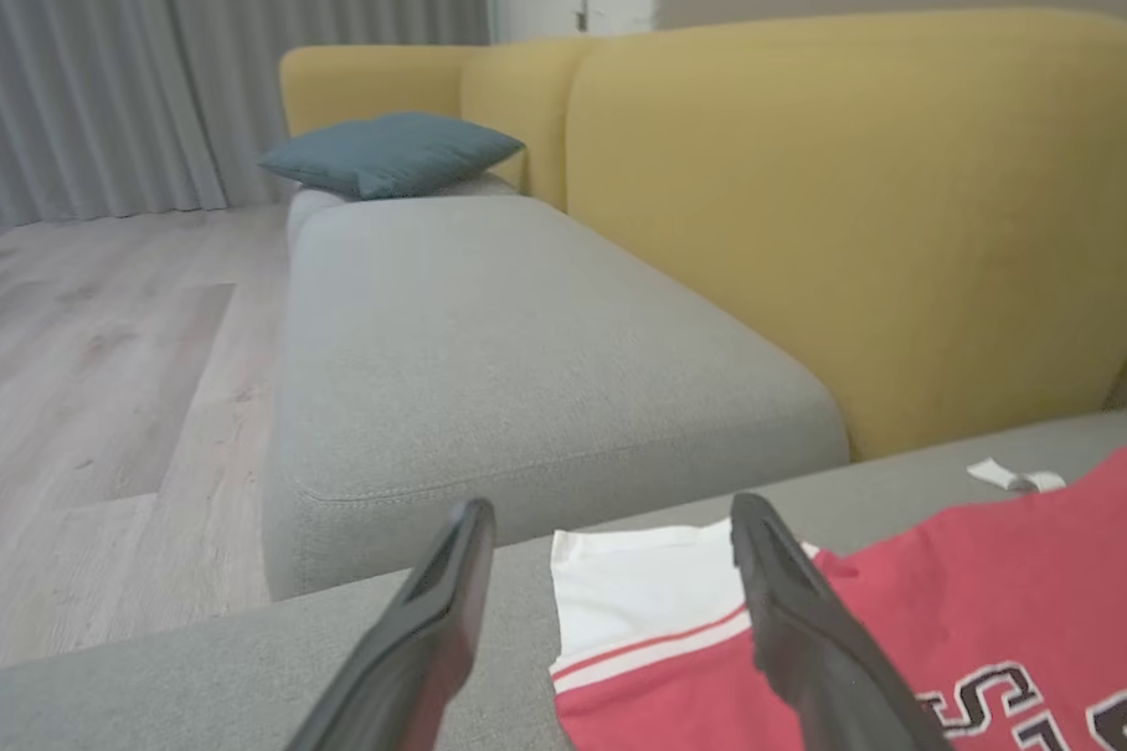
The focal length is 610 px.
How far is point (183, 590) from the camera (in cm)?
82.9
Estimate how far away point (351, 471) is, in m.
0.477
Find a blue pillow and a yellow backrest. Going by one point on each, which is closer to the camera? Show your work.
Blue pillow: at (394, 150), depth ≈ 137.5 cm
Yellow backrest: at (871, 214), depth ≈ 59.7 cm
Compare the depths: 59.7 < 137.5
Answer: yellow backrest
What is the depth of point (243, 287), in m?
1.925
